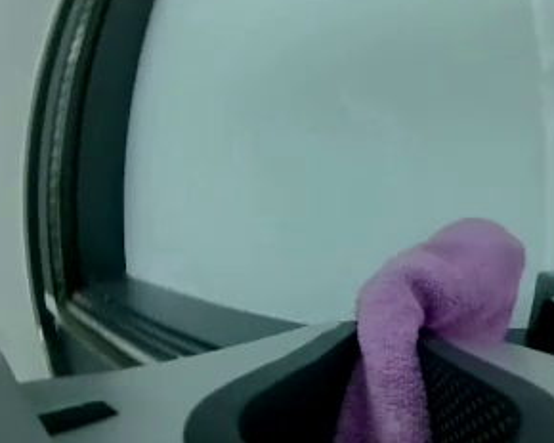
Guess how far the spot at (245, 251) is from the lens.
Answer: About 245 mm from the camera.
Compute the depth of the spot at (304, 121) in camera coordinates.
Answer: The depth is 202 mm.
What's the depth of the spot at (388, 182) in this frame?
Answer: About 172 mm.
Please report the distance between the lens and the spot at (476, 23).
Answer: Around 125 mm.
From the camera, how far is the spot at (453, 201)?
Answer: 150 mm or so.
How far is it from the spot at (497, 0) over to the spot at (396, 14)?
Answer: Roughly 71 mm in a straight line.
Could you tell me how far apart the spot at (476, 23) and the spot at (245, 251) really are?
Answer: Best guess: 239 mm.
